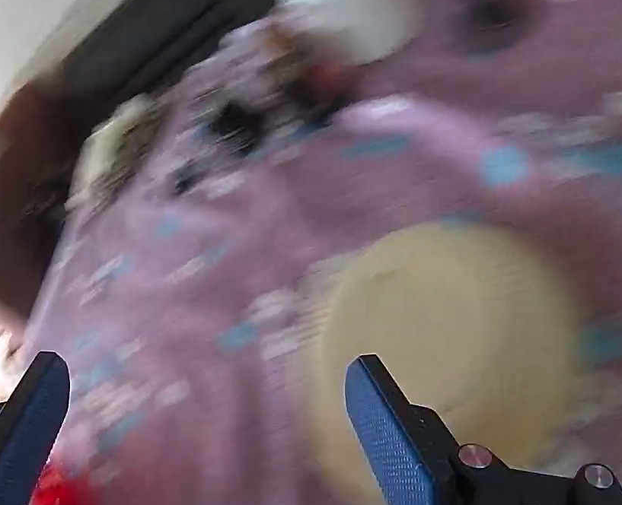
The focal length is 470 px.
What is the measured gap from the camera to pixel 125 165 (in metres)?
0.616

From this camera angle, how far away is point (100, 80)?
149.6 cm

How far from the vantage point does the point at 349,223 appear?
1.052 feet

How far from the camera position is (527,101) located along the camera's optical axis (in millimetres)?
274

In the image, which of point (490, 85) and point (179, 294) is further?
point (179, 294)

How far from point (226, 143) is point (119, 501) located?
342mm

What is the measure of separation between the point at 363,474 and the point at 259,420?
0.273ft

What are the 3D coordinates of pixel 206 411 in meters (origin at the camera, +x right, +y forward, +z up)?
(-0.069, 0.305, -0.111)

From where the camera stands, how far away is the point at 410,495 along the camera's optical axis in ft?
0.253

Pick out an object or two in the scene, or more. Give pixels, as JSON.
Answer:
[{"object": "bowl", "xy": [448, 341]}]

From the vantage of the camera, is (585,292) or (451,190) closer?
(585,292)

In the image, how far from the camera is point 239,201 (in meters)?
0.419

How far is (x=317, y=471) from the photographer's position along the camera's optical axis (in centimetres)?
23.6

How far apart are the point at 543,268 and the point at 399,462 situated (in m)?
0.174

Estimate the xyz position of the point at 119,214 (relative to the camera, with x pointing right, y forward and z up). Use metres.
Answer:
(-0.250, 0.577, 0.050)

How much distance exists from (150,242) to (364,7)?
326 millimetres

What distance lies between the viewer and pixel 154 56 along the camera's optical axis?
56.84 inches

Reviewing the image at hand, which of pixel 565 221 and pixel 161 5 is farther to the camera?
pixel 161 5
